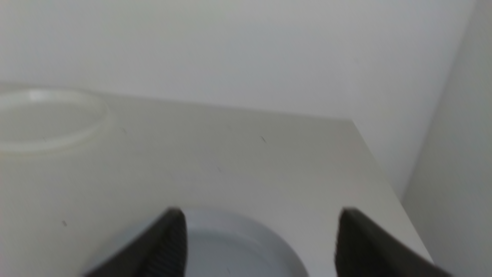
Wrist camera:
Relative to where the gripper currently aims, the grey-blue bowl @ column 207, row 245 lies 4.3 cm left and 13.9 cm down.
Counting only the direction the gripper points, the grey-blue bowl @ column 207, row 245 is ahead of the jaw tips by 17.3 cm.
